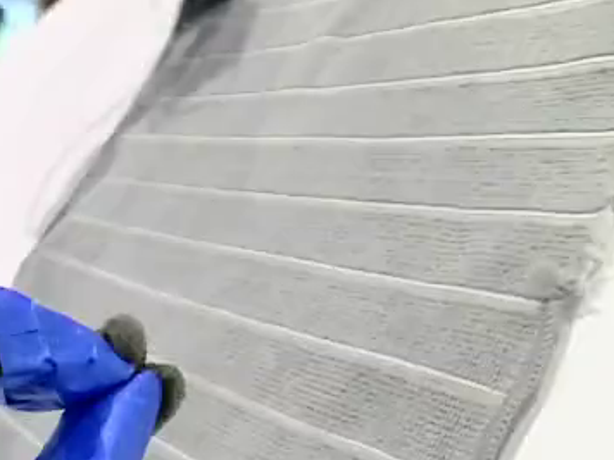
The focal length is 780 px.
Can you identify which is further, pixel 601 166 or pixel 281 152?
pixel 281 152

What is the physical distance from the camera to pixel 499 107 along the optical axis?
0.787 ft

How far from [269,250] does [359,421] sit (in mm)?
80

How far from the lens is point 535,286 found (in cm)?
19.3

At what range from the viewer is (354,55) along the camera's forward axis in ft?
0.998

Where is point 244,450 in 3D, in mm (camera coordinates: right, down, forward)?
(-18, 63, 217)

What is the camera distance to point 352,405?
205mm

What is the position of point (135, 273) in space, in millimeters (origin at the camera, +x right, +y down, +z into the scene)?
(-67, 17, 300)

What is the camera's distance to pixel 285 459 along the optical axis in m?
0.207

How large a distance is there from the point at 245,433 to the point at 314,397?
24 mm

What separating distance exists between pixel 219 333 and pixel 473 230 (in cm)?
8.7

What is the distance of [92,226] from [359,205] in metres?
0.143

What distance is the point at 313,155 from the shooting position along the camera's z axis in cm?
28.1

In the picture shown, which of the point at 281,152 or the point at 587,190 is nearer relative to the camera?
the point at 587,190

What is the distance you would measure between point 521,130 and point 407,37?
0.080 m

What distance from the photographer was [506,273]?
19.9 cm

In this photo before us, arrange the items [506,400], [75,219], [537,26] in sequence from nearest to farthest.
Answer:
[506,400], [537,26], [75,219]

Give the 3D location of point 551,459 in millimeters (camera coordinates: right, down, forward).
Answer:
(52, 49, 170)

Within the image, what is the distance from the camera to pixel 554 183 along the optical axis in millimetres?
207

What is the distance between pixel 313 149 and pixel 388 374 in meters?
0.105

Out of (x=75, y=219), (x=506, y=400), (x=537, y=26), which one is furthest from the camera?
(x=75, y=219)

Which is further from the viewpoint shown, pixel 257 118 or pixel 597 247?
pixel 257 118

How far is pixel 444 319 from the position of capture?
0.203 m
